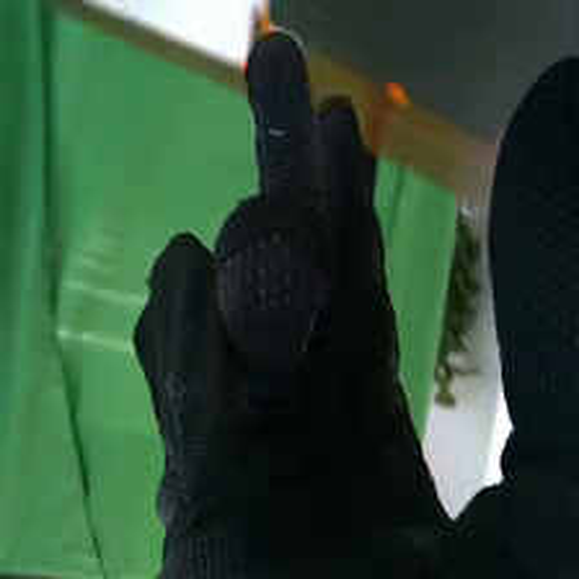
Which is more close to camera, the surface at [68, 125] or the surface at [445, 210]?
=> surface at [68, 125]
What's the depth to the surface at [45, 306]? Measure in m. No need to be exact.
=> 1.04
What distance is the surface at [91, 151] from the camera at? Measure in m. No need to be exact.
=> 1.06
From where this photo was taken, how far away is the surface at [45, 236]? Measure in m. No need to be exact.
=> 1.03
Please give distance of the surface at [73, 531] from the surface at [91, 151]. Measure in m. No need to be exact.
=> 0.82
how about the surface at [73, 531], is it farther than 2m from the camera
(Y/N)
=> N
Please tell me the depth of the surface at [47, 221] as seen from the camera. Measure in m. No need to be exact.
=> 1.03
